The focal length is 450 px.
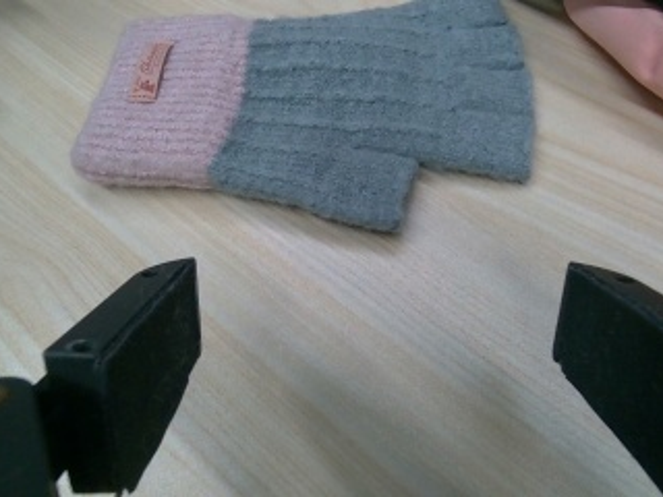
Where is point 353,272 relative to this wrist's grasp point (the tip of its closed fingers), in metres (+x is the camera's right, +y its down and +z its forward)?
(-0.002, 0.001, 0.028)

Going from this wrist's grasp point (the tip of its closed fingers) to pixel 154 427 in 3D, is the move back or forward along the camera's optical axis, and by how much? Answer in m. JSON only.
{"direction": "back", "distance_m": 0.037}

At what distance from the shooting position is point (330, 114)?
6.34 inches

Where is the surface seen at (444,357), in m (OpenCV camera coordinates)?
(0.031, 0.030, 0.126)

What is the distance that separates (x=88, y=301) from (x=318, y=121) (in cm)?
9.8

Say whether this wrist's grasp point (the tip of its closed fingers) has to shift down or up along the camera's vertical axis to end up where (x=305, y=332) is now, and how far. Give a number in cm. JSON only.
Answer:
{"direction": "down", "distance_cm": 1.8}

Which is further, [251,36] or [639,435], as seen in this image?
[251,36]

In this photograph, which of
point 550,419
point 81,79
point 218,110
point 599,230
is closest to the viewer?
point 550,419

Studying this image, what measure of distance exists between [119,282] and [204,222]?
33mm

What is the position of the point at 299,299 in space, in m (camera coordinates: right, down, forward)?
(-0.010, 0.015, 0.138)

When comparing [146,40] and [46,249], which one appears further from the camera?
[146,40]

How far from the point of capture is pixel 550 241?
0.454ft

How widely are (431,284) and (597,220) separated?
0.057 m

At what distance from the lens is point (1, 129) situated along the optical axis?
0.604 ft

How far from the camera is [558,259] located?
13.5 centimetres

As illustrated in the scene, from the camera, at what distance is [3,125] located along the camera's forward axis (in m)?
0.185

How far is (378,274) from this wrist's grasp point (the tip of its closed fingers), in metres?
0.027

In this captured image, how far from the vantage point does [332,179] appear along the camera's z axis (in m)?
0.150

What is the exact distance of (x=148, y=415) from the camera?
73 mm

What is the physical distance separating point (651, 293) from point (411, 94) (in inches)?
4.43

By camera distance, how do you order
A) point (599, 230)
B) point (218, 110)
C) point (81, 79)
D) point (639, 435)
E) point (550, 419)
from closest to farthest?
1. point (639, 435)
2. point (550, 419)
3. point (599, 230)
4. point (218, 110)
5. point (81, 79)

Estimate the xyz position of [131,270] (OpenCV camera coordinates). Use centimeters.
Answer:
(-6.6, 0.7, 14.8)

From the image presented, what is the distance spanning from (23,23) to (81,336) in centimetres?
22.5

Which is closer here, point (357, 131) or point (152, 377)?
point (152, 377)

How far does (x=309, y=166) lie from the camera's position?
153 mm

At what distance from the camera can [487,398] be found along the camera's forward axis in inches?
4.71

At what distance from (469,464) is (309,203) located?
0.287 feet
